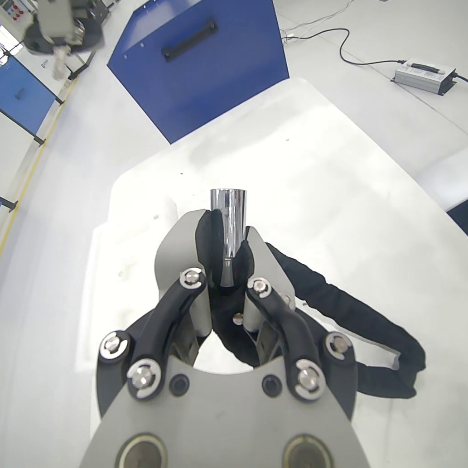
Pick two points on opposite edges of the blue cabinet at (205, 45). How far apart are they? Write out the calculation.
Actual span ~ 40.4 cm
Edge pixels: (126, 90), (273, 7)
Span in pixels = sqrt((273 - 126)**2 + (90 - 7)**2) = 169 px
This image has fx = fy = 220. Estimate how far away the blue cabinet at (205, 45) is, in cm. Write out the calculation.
Distance from the camera = focal length * actual span / span in pixels = 220 * 40.4 / 169 = 52.6 cm
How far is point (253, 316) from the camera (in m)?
0.084
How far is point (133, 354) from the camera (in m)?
0.065
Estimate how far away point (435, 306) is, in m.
0.226
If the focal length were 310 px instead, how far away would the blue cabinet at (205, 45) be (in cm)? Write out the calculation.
Distance from the camera = focal length * actual span / span in pixels = 310 * 40.4 / 169 = 74.1 cm
